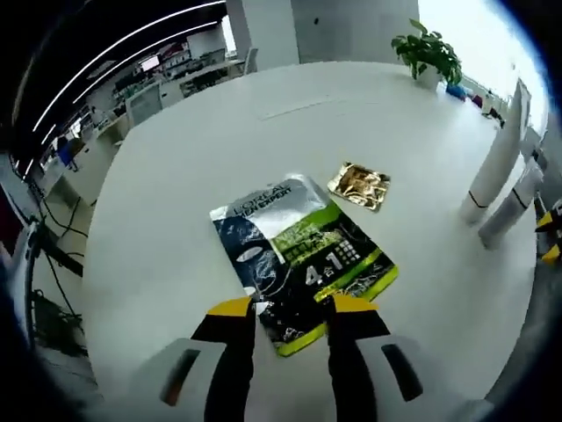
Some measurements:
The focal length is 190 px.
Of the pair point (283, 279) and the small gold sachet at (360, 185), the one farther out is the small gold sachet at (360, 185).
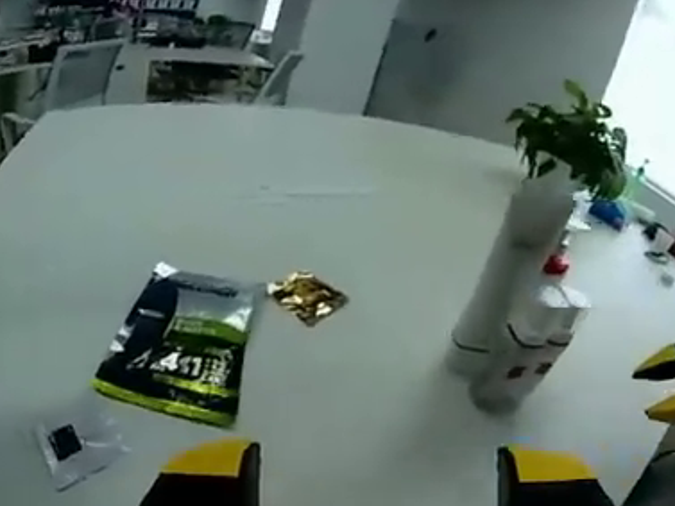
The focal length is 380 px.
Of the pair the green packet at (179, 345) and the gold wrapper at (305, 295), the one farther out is the gold wrapper.
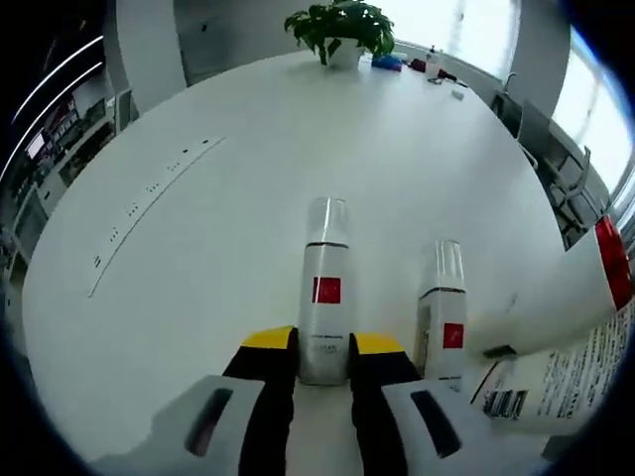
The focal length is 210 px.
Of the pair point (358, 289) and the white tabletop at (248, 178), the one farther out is the white tabletop at (248, 178).
